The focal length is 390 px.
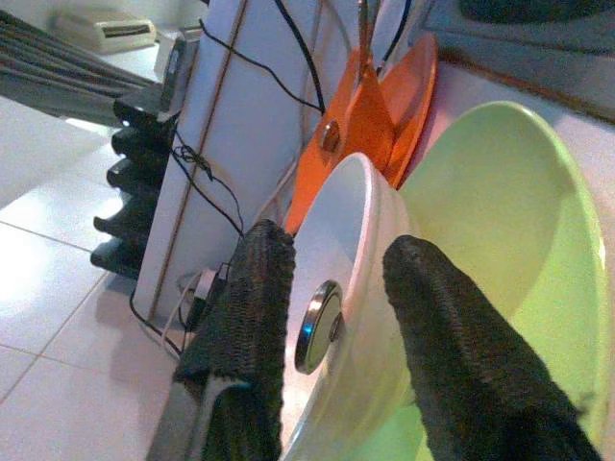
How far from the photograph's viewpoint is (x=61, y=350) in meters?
0.684

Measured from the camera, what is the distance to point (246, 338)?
6.4 centimetres

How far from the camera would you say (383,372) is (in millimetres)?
123

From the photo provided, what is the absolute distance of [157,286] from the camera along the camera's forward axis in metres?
0.722

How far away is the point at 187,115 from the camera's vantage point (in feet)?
1.734

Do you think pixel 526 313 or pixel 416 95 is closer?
pixel 526 313

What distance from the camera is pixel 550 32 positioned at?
0.653 feet

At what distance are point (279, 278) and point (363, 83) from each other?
0.261m

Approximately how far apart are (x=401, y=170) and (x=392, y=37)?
0.877 feet

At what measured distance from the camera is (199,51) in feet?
1.589

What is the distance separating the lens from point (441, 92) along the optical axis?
305 mm

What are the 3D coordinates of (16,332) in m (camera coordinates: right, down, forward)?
(-0.519, 0.164, 0.681)

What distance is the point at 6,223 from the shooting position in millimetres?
852

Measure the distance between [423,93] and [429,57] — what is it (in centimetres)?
3.8

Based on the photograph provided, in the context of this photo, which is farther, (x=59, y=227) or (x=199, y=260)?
(x=59, y=227)

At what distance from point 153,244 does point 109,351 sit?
8.81 inches

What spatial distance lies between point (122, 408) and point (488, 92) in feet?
2.274

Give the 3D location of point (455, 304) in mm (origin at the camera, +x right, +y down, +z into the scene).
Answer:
(26, 12, 71)

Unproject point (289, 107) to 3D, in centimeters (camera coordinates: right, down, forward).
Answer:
(-2.9, -17.8, 52.2)

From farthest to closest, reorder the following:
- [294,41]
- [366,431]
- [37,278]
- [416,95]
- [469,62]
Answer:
1. [37,278]
2. [294,41]
3. [416,95]
4. [469,62]
5. [366,431]

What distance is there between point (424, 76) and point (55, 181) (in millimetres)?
1031

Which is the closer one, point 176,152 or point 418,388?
point 418,388

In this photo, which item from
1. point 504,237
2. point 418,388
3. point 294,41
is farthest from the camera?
point 294,41
